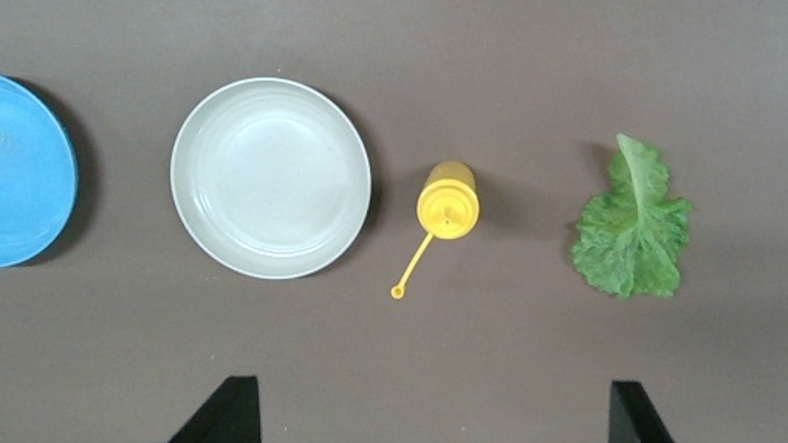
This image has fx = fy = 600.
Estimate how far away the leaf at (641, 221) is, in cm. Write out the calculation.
True size ~ 13.7 cm
Opposite edges: (611, 293), (665, 166)
Size in the image = sqrt((665 - 611)**2 + (293 - 166)**2) = 138 px
Distance from the camera = focal length * true size / size in the image = 600 * 13.7 / 138 = 59.6 cm
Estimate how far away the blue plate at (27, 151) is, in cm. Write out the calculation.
True size ~ 16.7 cm
Opposite edges: (28, 92), (28, 257)
Size in the image = 257 - 92 = 165 px
Distance from the camera = focal length * true size / size in the image = 600 * 16.7 / 165 = 60.7 cm
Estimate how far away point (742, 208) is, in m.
0.598
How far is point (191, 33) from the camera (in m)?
0.590
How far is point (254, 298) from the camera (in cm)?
62.6
